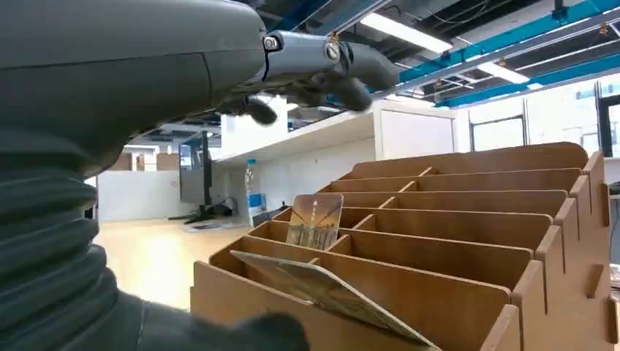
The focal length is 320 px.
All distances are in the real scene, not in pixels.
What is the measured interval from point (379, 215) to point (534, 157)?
11.0 centimetres

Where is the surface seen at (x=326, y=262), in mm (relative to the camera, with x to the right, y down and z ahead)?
(10, 50, 185)

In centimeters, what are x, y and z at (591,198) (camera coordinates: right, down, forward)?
(15.0, 1.1, 16.7)

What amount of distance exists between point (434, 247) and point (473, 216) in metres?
0.04

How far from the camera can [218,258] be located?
26.0cm

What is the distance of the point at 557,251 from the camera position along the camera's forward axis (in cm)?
13.0

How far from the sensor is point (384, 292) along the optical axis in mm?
154

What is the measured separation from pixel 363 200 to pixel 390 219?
0.05 meters

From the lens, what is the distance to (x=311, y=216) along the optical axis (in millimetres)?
240

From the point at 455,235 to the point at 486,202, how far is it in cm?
3.1

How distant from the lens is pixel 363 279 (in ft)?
0.54

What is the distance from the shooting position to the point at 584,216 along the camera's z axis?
0.16 m

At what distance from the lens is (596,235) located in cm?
16.9

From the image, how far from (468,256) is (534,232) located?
0.04m

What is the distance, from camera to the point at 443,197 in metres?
0.22

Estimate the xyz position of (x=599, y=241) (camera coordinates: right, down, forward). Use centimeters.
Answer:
(16.0, 3.5, 17.3)

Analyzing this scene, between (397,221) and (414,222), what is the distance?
0.043ft

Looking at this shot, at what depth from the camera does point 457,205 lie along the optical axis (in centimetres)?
20.8
